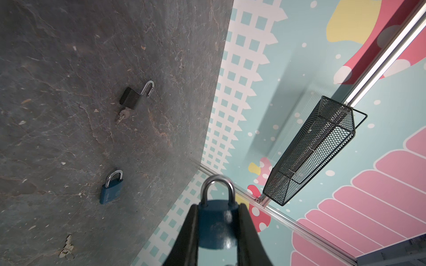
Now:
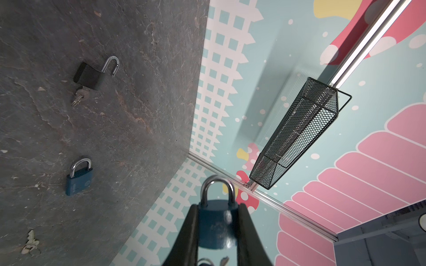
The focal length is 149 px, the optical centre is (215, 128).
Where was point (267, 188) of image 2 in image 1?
[281, 205]
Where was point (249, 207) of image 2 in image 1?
[261, 224]
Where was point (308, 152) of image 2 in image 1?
[323, 169]
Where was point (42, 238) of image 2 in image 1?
[76, 244]
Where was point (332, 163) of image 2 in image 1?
[348, 181]
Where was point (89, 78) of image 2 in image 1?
[131, 100]
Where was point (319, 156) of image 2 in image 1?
[335, 173]
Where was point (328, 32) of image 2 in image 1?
[341, 54]
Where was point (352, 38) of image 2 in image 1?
[365, 60]
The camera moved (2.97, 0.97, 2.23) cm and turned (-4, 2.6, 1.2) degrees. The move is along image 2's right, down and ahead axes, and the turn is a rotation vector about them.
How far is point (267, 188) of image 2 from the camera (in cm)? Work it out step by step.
In image 1: (281, 205)
Lens distortion: small, but non-square pixels can throw off triangulation
Depth by eye ≈ 56.6 cm
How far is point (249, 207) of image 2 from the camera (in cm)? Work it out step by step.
In image 1: (261, 224)
Lens distortion: small, but non-square pixels can throw off triangulation
Depth by eye ≈ 84.2 cm
